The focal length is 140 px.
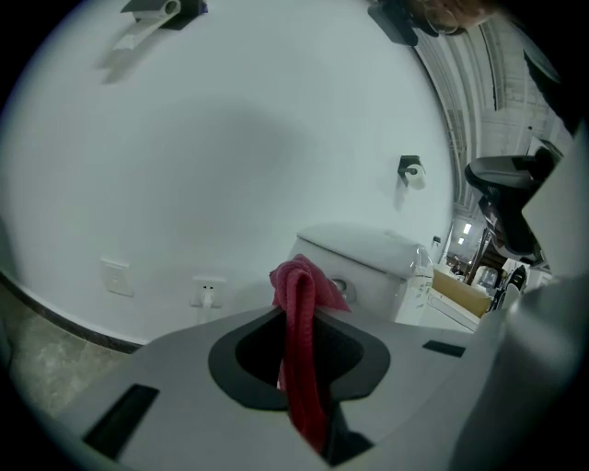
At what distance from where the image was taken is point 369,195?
49.7cm

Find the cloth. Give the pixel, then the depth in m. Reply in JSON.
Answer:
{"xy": [300, 313], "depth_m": 0.082}

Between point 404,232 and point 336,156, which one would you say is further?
point 404,232

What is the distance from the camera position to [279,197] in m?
0.337

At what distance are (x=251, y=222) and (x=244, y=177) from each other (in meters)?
0.105

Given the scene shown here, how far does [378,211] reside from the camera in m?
0.556

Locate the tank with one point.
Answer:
(369,254)

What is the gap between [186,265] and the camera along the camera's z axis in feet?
0.906

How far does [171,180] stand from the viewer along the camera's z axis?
0.218 m

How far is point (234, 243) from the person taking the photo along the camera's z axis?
1.043ft

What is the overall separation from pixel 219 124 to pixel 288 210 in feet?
0.841

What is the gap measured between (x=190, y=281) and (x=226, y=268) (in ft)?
0.321

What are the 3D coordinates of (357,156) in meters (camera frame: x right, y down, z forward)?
(0.222, -0.277, 0.415)

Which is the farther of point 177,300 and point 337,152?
point 337,152

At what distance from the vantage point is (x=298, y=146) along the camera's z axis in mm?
319

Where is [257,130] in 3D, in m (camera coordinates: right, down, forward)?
(-0.080, -0.241, 0.263)

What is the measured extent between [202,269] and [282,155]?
1.104ft

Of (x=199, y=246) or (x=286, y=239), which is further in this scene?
(x=286, y=239)

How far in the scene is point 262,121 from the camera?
0.262 m
